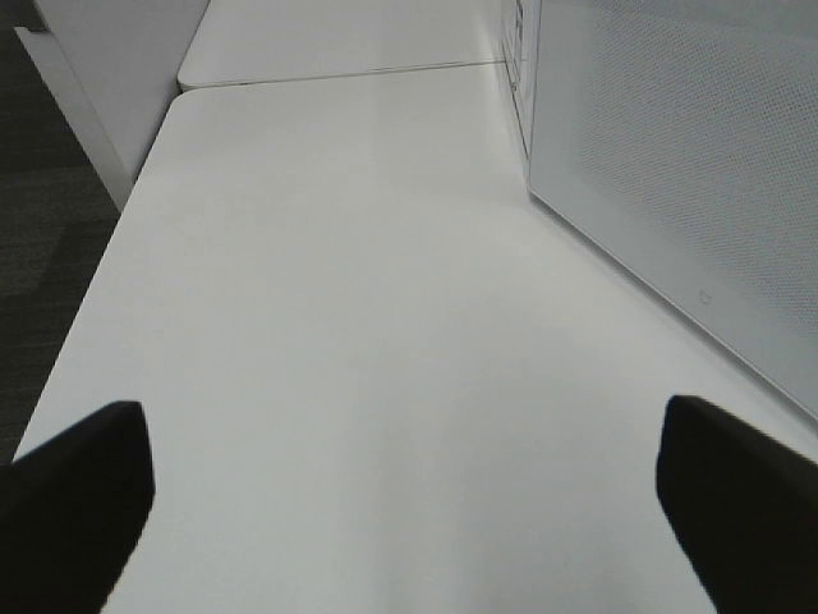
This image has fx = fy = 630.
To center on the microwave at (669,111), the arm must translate right.
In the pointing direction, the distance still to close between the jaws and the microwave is 27.0 centimetres.
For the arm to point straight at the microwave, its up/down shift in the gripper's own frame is 3.3 centimetres up.
